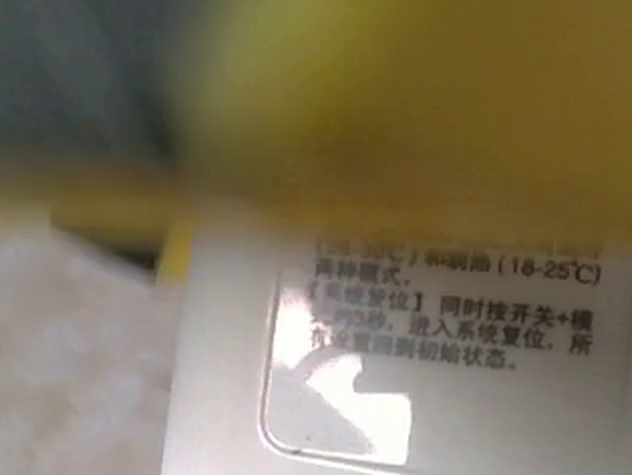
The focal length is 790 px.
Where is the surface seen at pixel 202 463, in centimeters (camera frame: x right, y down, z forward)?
(-1.1, 2.1, 7.3)

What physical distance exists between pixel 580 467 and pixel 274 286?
3.1cm

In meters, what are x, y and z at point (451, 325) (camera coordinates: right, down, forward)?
(0.012, 0.007, 0.067)

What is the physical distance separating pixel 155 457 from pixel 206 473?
1.034 ft

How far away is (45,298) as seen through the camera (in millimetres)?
425

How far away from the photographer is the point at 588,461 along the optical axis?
0.203ft

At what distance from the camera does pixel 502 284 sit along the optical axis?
0.066m

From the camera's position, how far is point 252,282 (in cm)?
7.4

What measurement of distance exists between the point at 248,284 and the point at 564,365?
2.9 centimetres

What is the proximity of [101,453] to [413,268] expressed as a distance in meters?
0.336

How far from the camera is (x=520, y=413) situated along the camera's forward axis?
0.064 metres

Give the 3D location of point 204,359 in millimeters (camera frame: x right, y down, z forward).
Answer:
(-11, 12, 76)

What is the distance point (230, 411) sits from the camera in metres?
0.072

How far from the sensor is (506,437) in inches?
2.50

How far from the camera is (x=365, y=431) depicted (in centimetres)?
6.6

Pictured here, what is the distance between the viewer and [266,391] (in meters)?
0.070
